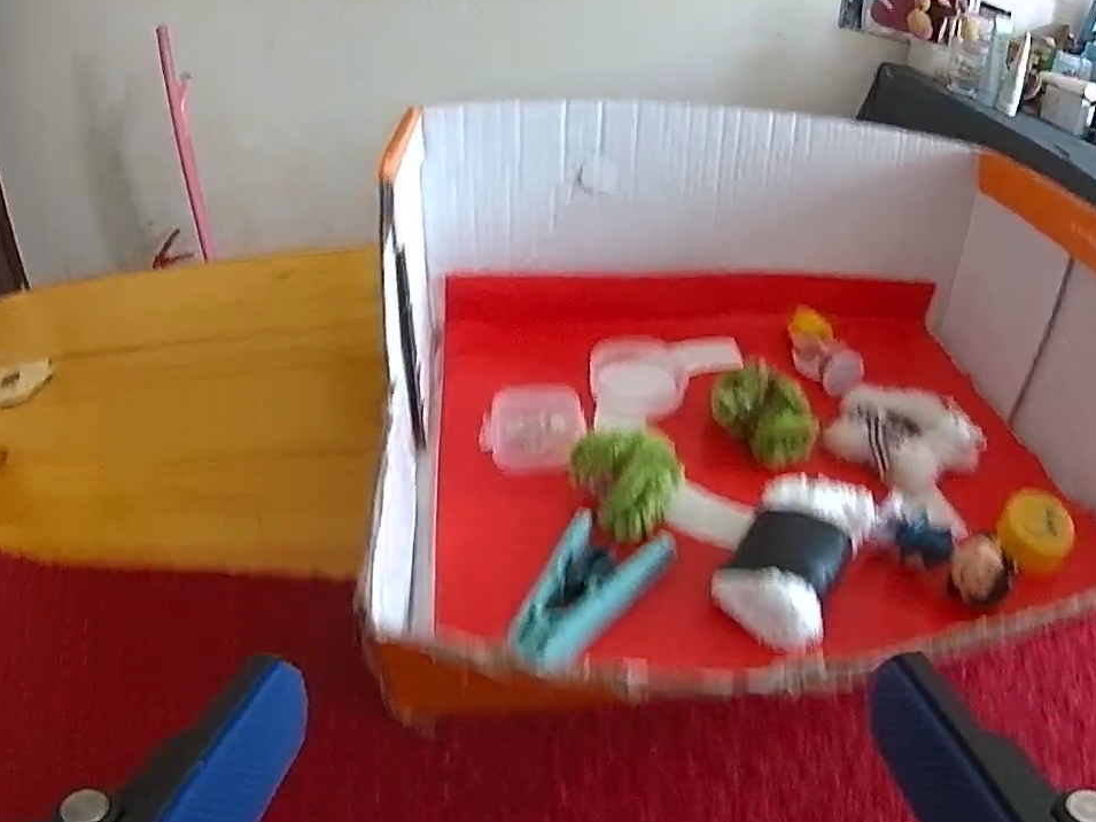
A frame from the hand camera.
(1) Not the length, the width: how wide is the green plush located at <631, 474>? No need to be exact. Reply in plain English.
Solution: Just about 1in.
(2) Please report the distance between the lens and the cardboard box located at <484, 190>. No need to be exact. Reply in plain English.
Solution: The camera is 11in from the cardboard box located at <484, 190>.
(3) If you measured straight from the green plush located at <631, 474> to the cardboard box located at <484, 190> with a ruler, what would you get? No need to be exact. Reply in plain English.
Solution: Straight line: 6in.
